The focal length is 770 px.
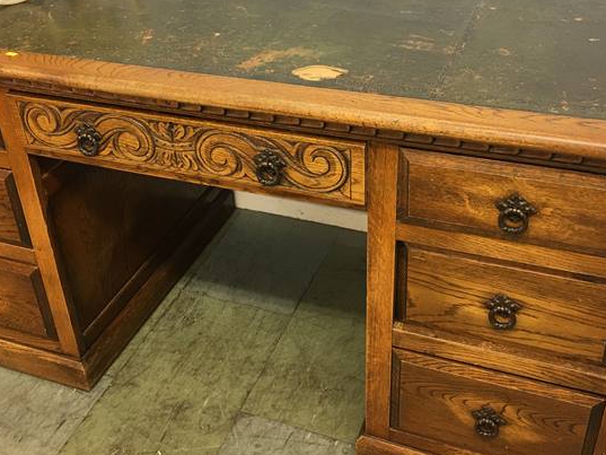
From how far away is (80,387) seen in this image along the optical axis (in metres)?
1.68

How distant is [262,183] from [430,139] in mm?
281

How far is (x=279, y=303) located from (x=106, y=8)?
2.74 ft

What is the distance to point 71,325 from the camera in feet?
5.25

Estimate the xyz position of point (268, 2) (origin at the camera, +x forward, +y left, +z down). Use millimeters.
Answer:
(1416, 65, -414)

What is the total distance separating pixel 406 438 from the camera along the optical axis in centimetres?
143

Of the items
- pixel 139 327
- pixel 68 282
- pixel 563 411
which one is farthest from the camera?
pixel 139 327

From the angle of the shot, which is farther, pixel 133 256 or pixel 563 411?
pixel 133 256

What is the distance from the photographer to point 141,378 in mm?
1707

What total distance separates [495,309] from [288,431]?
1.89 feet

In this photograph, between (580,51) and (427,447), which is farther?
(427,447)

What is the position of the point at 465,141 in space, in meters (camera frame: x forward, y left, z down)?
(1.04, -0.22, -0.11)

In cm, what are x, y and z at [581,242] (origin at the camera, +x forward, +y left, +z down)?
(107, -38, 2)

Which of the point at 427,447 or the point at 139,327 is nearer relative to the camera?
the point at 427,447

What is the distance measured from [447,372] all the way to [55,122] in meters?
0.78

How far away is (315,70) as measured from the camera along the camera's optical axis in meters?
1.16

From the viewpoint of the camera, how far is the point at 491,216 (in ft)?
3.61

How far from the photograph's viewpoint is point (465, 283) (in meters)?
1.20

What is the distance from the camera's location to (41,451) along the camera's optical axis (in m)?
1.55

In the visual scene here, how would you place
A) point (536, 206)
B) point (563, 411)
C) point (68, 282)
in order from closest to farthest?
1. point (536, 206)
2. point (563, 411)
3. point (68, 282)

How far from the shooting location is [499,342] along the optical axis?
1247mm

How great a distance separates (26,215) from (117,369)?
0.45 metres

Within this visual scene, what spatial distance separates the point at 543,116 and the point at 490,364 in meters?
0.44
